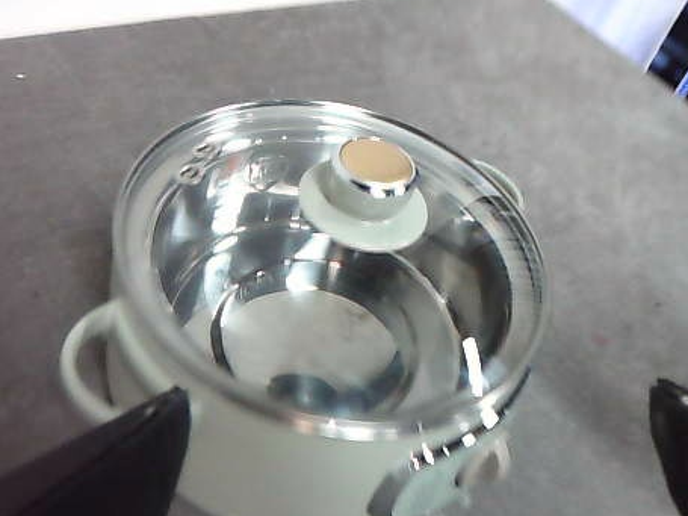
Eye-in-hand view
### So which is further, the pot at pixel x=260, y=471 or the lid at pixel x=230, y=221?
lid

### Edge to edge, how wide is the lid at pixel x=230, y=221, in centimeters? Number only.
23.5

